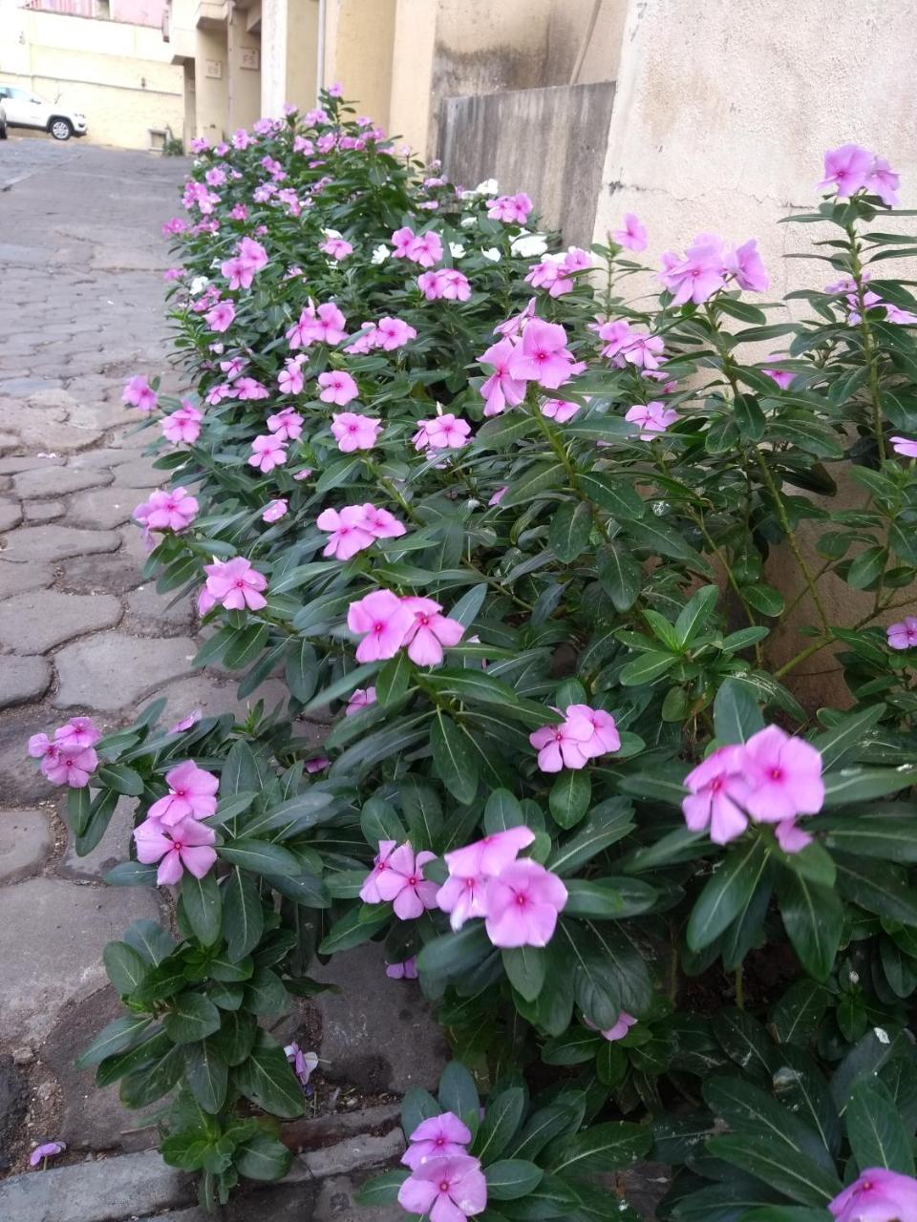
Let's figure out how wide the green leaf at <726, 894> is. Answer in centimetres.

2.0 centimetres.

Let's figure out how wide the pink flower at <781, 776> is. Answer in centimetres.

4.0 centimetres.

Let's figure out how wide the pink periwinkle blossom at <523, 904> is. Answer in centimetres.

4.2 centimetres.

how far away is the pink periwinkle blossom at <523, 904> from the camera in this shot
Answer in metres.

0.622 metres.

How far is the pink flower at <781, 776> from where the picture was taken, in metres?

0.561 metres.

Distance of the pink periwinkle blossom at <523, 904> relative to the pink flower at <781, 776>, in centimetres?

14.0 centimetres.

